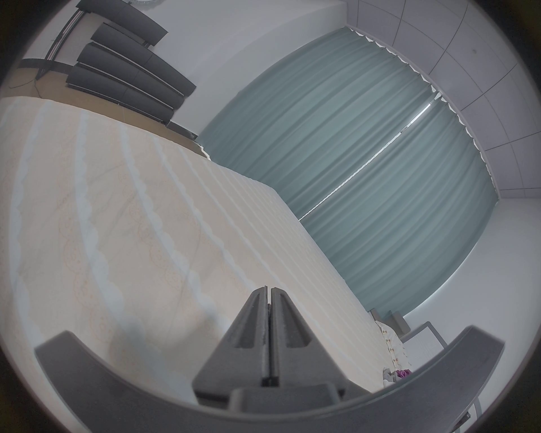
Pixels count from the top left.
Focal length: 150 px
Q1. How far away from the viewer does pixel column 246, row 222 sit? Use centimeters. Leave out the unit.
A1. 34.6

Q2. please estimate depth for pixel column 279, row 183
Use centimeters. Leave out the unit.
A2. 145.7

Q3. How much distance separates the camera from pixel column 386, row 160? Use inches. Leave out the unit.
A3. 43.9

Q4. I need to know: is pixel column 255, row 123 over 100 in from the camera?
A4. no

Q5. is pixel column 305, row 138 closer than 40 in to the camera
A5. no

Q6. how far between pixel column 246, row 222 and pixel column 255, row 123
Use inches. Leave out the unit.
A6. 61.1

